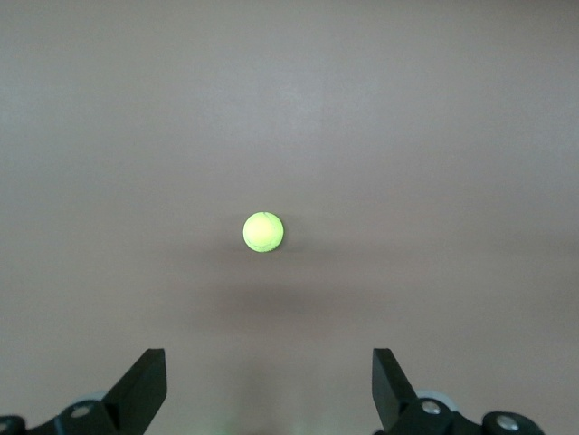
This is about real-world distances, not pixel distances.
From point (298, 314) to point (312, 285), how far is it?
0.194 feet

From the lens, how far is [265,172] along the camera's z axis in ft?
1.97

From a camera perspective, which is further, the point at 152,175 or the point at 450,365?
the point at 450,365

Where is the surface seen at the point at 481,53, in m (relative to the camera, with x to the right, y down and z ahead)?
(0.308, -0.274, 0.565)

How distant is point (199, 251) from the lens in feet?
2.04

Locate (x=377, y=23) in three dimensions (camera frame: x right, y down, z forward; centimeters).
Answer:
(13.8, -31.9, 56.0)

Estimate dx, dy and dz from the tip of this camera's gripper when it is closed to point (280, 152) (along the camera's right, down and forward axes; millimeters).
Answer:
(-9, -178, 430)

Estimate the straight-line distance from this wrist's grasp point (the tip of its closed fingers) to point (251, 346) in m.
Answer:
0.52

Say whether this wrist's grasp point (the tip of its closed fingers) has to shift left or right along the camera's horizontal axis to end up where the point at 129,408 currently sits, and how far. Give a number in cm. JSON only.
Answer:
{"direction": "left", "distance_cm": 4.5}

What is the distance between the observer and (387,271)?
623 mm

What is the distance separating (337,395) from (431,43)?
0.64 metres

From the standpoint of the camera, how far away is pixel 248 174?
1.970ft

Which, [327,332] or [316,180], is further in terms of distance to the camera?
[327,332]

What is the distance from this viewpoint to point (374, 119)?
58.3cm

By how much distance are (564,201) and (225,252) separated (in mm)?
594

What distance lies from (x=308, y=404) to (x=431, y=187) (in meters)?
0.46

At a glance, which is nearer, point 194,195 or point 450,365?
point 194,195

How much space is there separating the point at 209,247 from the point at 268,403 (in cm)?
32.1

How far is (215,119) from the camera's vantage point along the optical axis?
58.7 centimetres

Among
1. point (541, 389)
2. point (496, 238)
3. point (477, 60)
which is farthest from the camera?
point (541, 389)

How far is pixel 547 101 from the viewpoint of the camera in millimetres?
575

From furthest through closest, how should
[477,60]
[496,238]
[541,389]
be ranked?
[541,389]
[496,238]
[477,60]

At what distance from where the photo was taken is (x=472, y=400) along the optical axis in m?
0.66

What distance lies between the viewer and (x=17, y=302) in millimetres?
641

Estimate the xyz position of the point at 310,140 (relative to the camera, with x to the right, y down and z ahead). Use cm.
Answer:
(3.1, -13.7, 59.0)

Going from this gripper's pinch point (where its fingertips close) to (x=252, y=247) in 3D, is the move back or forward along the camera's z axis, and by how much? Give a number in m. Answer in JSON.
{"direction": "forward", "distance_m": 0.413}

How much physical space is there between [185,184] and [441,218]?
17.60 inches
